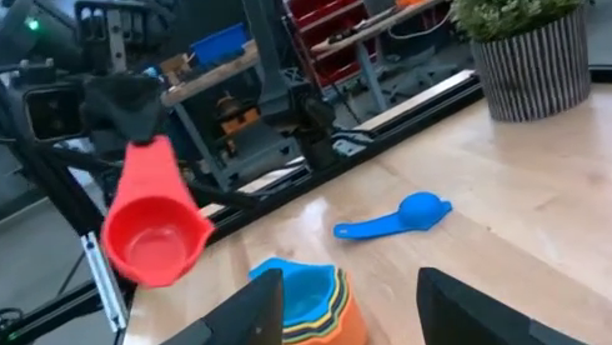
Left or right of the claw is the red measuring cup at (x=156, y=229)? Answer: left
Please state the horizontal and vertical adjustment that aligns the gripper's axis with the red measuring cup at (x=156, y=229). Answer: left: 11.2 cm and down: 4.7 cm
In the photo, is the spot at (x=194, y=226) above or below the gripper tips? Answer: above
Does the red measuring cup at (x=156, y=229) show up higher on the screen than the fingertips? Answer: yes
